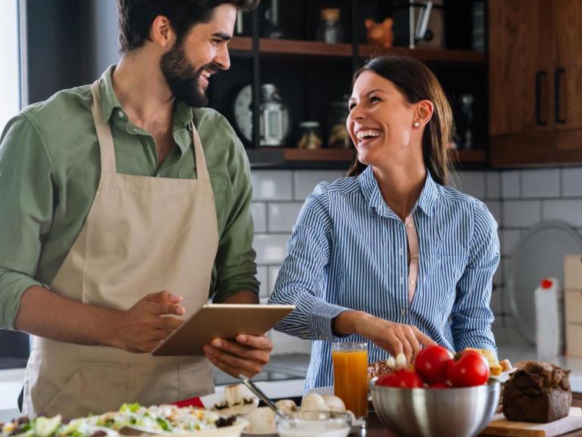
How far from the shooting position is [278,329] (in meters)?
2.49

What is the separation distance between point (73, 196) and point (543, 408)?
112 centimetres

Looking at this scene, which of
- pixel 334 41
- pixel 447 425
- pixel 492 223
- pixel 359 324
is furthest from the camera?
pixel 334 41

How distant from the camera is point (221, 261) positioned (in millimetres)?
2486

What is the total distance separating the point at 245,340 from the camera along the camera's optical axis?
6.71 feet

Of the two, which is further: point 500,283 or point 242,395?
point 500,283

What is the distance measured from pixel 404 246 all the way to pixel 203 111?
2.04 ft

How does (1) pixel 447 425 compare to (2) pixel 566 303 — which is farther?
(2) pixel 566 303

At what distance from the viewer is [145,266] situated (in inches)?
89.8

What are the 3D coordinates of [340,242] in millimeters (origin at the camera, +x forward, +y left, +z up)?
(2550, -129, -62)

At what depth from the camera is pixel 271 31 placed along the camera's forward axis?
414 centimetres

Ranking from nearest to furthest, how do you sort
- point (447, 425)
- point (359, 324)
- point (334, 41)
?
point (447, 425) → point (359, 324) → point (334, 41)

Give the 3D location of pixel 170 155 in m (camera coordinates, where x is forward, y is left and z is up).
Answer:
(2.38, 0.29, 0.15)

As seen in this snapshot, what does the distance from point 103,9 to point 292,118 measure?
97 cm

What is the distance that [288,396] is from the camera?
3.56 m

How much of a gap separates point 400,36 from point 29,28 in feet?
5.47

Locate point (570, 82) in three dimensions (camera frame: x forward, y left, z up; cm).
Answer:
(415, -118, 57)

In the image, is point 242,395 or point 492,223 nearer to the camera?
point 242,395

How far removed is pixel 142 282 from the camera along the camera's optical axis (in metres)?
2.28

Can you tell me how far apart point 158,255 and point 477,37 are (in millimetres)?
2778

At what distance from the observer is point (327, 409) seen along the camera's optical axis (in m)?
1.79

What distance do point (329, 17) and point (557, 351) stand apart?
5.71 ft

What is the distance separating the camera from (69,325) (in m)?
2.12
